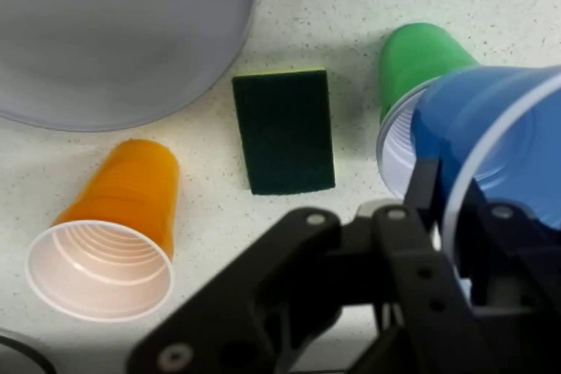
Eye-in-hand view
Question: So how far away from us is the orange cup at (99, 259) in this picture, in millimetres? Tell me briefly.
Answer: Looking through the camera, the orange cup at (99, 259) is about 397 mm away.

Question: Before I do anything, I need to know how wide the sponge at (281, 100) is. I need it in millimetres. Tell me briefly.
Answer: The true width of the sponge at (281, 100) is 69 mm.

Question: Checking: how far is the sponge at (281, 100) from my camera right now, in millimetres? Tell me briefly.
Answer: The distance between the lens and the sponge at (281, 100) is 403 mm.

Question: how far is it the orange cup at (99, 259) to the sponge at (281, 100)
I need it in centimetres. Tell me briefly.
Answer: The orange cup at (99, 259) and the sponge at (281, 100) sit about 17.9 cm from each other.

